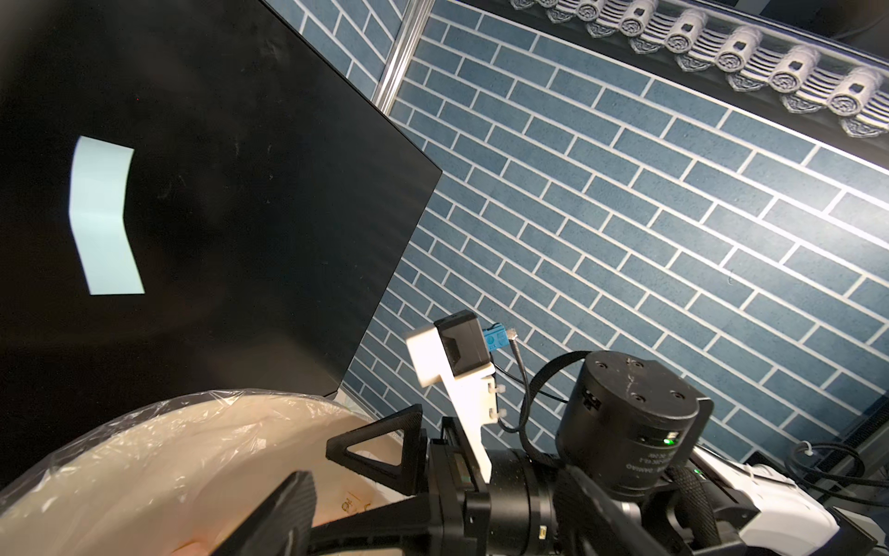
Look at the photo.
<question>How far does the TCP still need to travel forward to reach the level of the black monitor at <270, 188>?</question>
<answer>17.2 cm</answer>
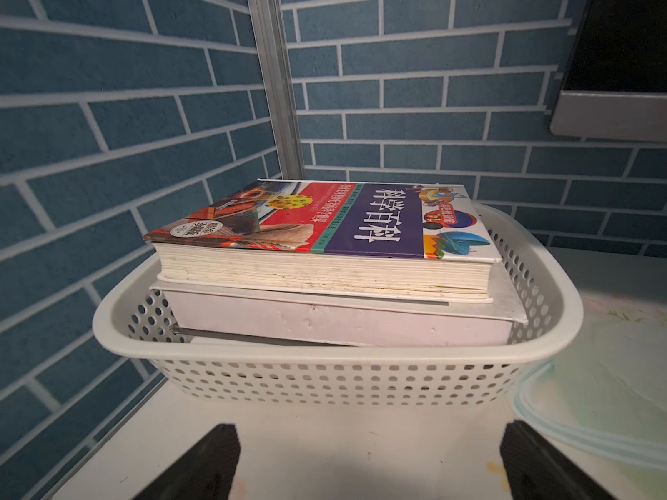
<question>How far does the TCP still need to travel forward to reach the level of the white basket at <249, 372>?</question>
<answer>8.4 cm</answer>
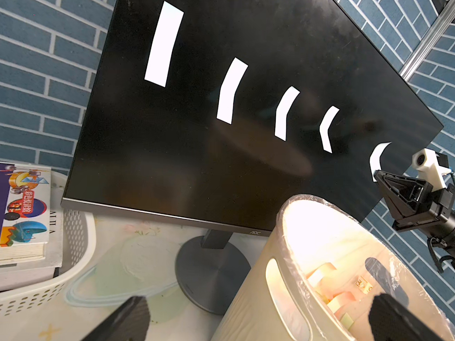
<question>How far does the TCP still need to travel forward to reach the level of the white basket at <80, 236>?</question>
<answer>24.8 cm</answer>
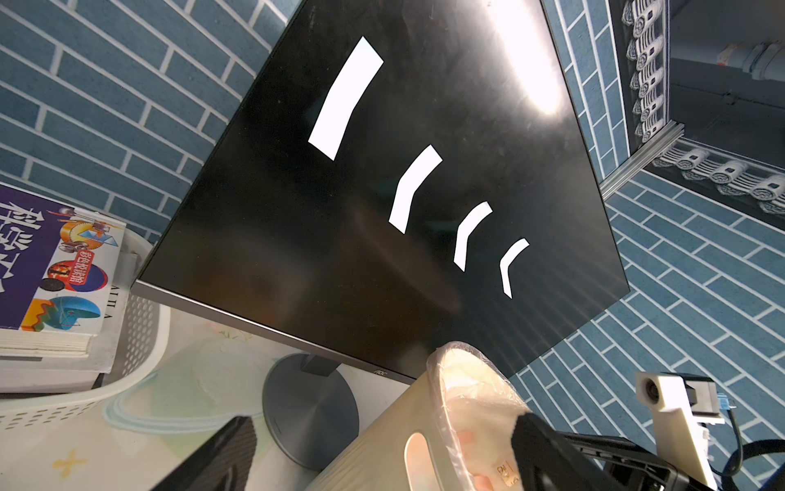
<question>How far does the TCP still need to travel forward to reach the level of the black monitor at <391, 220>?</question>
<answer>19.3 cm</answer>
